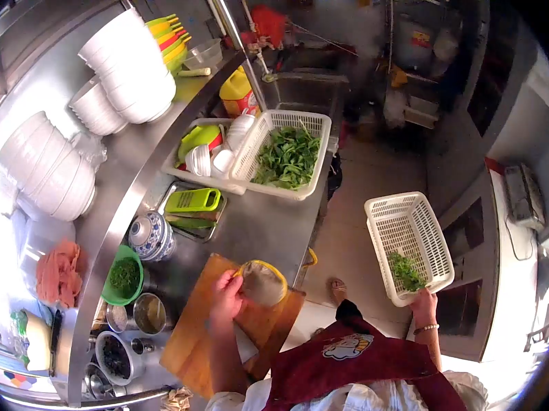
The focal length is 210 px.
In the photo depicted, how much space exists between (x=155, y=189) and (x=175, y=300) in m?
0.470

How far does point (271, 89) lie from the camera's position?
1.231m

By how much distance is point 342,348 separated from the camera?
28.6 centimetres

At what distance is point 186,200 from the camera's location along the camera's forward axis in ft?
2.629

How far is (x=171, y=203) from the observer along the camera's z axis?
825 mm

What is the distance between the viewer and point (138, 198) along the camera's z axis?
1.150 ft

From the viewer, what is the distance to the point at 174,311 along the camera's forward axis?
2.126 ft

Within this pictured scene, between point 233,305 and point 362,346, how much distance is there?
27.7 centimetres

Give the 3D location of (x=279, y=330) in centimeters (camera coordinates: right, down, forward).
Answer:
(1.9, 33.8, 49.6)

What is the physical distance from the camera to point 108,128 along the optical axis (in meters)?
0.428

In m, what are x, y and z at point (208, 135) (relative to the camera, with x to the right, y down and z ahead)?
(-0.264, -0.285, 0.792)

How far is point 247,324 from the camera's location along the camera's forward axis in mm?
560

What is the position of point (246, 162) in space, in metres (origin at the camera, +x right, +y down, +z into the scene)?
(-0.093, -0.145, 0.692)

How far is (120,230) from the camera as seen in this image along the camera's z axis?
31.2 cm
